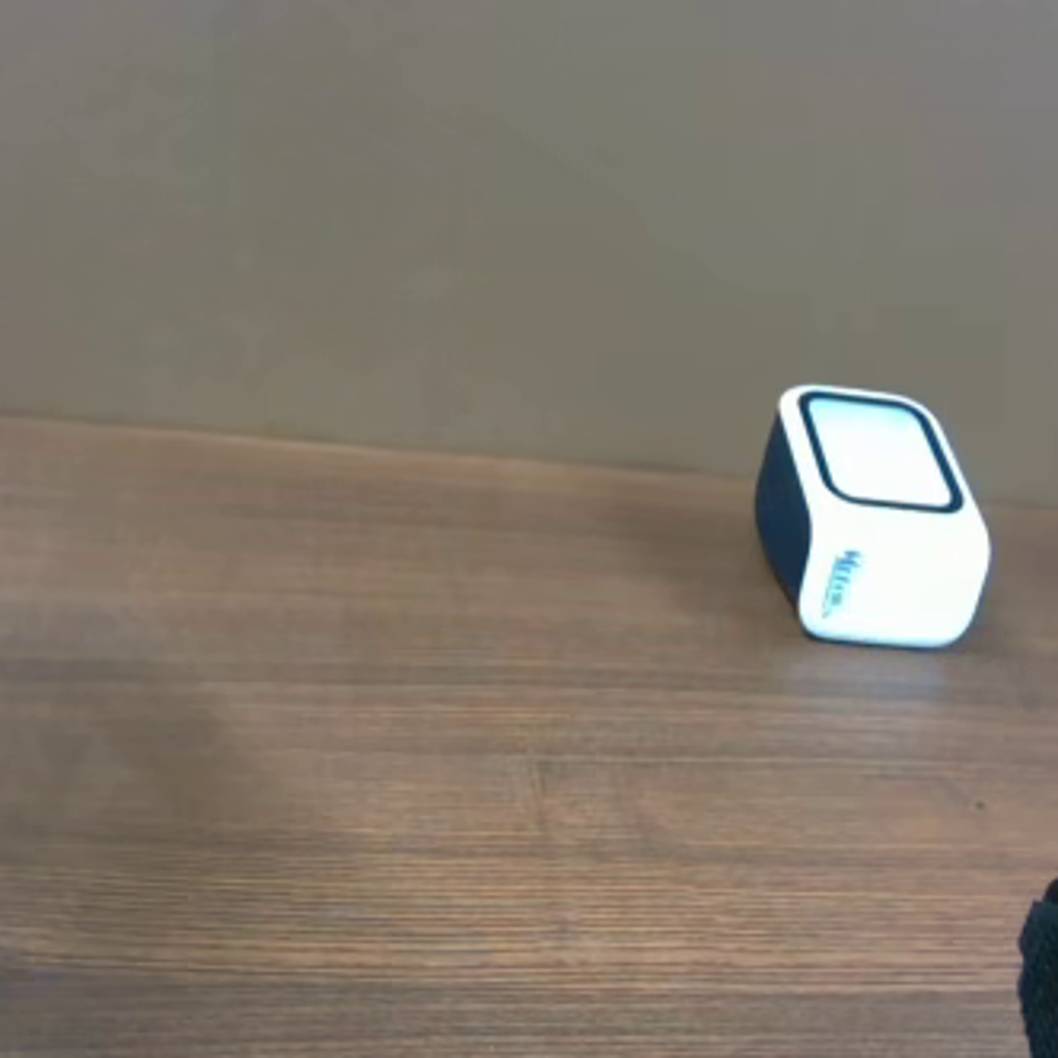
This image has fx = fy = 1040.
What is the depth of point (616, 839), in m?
0.364
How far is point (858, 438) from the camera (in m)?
0.520
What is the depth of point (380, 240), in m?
0.574
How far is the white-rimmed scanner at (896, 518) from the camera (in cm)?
51.5
